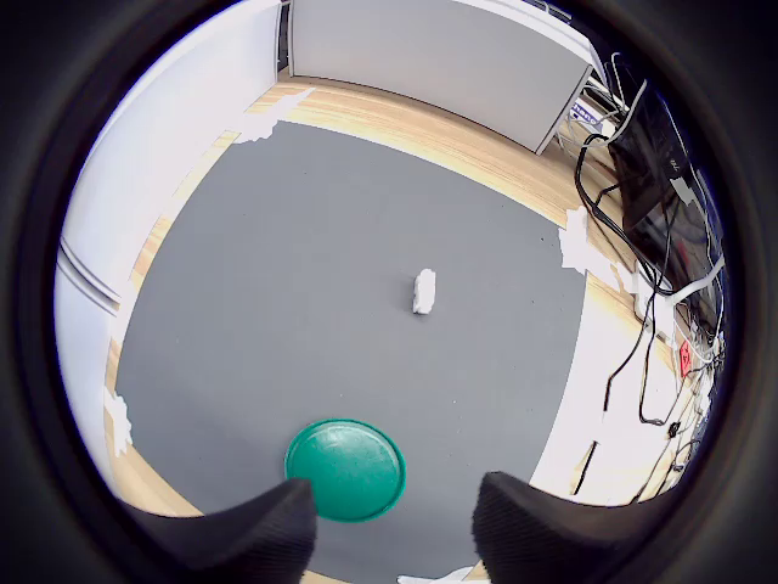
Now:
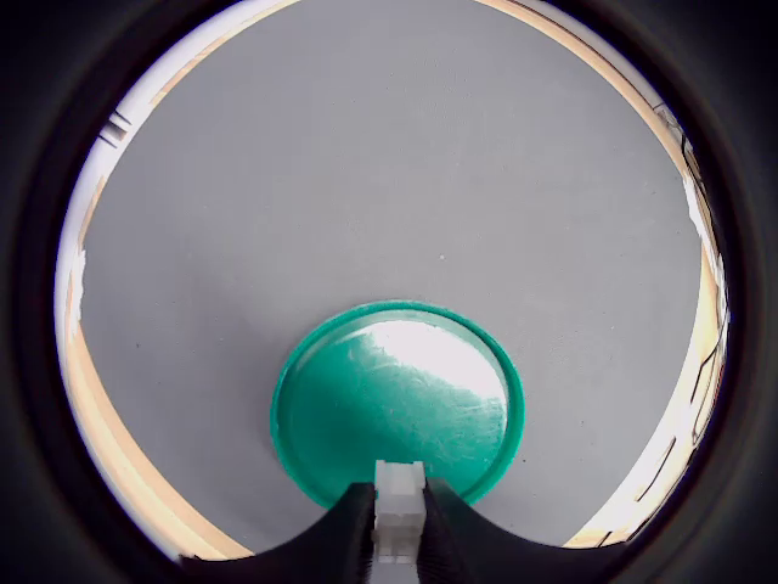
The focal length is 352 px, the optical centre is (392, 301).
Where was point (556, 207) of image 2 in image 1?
[399, 349]
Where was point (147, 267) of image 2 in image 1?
[194, 416]
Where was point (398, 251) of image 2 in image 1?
[321, 397]
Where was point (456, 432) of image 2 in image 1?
[371, 470]
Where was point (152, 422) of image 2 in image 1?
[217, 497]
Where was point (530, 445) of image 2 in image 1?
[418, 472]
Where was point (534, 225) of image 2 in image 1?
[386, 365]
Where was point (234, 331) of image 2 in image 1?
[258, 443]
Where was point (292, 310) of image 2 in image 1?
[282, 430]
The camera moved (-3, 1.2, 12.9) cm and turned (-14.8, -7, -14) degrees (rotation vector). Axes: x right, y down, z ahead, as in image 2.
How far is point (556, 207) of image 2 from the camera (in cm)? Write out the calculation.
Same point in image 1: (399, 349)
Lens distortion: too large to triangulate
Depth ~ 11.5 cm
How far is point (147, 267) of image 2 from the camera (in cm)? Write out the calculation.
Same point in image 1: (194, 416)
Lens distortion: too large to triangulate
Depth ~ 11.1 cm
